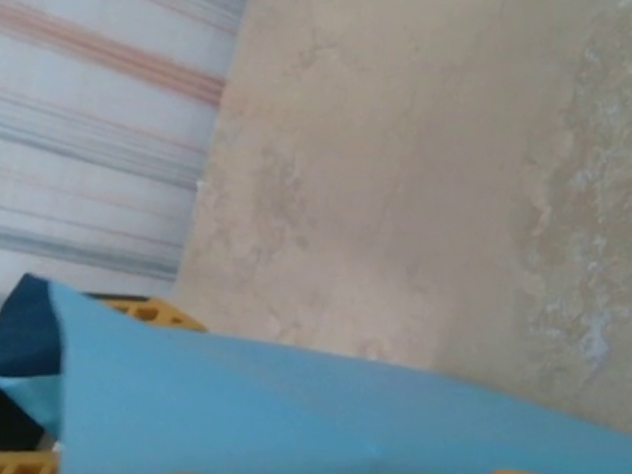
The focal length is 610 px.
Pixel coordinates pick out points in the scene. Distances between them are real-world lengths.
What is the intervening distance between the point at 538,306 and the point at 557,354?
0.024 m

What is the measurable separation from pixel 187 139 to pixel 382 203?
41.6 centimetres

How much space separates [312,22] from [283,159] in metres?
0.121

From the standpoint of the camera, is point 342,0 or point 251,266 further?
point 251,266

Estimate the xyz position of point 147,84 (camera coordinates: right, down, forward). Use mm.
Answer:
(-191, -173, 713)

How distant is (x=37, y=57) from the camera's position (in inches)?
25.90

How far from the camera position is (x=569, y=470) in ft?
0.505

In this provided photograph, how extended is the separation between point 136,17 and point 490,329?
57.1 cm

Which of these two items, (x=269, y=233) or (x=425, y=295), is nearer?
(x=425, y=295)

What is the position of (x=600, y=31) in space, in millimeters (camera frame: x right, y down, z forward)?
(128, -92, 273)

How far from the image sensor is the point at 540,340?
10.32 inches

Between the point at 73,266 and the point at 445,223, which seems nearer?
the point at 445,223

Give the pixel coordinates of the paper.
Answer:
(362, 454)

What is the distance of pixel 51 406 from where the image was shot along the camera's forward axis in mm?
208

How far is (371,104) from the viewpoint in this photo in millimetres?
426

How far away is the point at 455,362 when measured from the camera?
0.996 feet

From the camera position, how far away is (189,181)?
29.68 inches

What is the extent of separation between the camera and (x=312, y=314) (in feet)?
1.421
